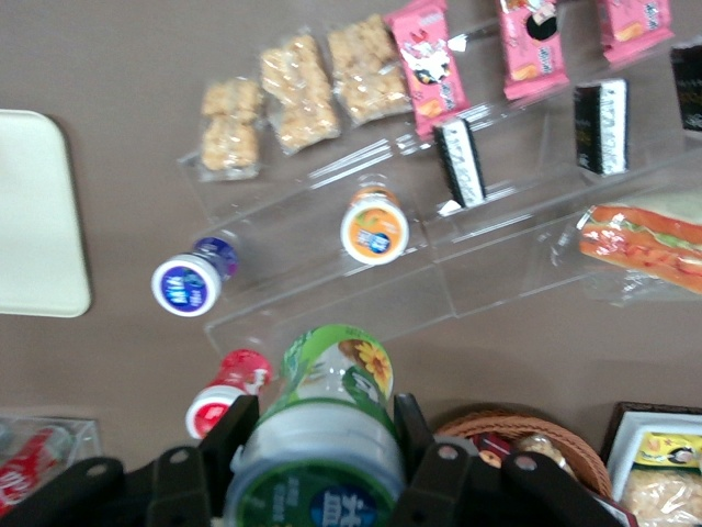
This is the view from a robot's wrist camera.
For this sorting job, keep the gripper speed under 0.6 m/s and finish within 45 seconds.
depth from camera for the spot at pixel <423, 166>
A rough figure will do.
It's about 493 millimetres away.
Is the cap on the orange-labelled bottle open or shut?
The cap is shut.
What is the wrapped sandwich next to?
It is next to the clear plastic divided tray.
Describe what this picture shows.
A black gripper holds a green-labelled bottle above a grey-brown surface with a clear divided tray, wrapped snacks, small white-capped bottles, a sandwich and a wicker basket.
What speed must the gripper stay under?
0.6 m/s
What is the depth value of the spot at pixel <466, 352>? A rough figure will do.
Approximately 571 millimetres.
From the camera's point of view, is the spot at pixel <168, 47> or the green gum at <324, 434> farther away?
My answer is the spot at pixel <168, 47>.
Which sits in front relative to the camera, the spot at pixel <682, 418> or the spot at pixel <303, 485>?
The spot at pixel <303, 485> is closest.
